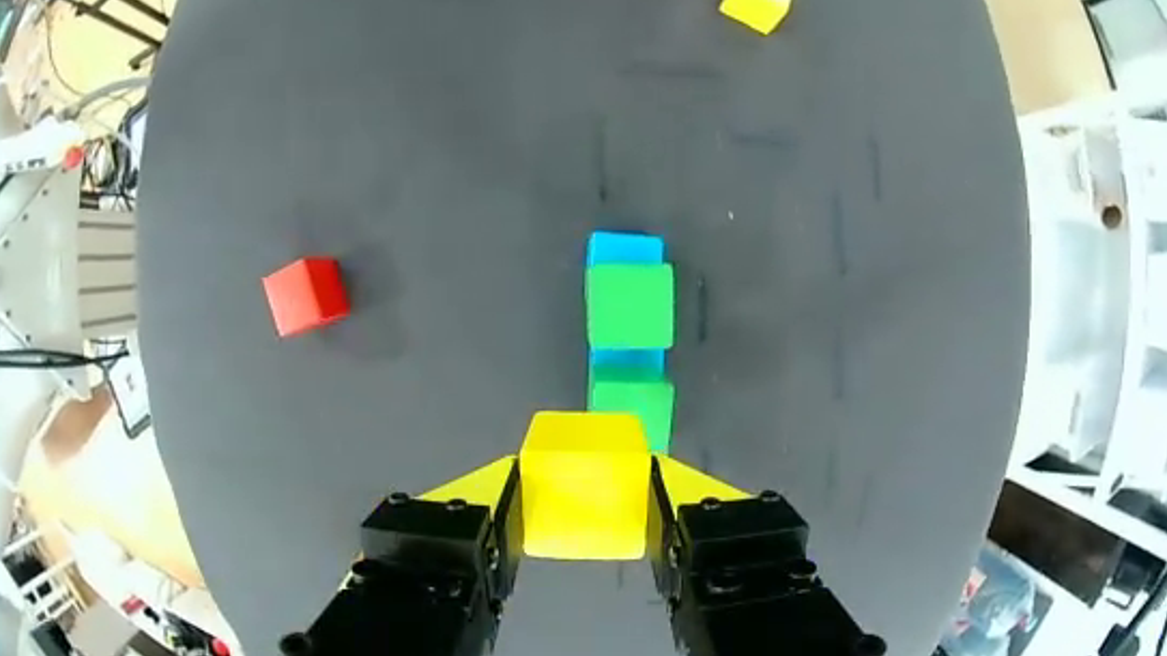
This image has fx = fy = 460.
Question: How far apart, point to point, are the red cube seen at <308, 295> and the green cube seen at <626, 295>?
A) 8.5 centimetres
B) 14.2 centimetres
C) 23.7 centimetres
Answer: B

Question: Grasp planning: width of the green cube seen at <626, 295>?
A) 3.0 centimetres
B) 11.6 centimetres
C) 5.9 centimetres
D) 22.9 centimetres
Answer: A

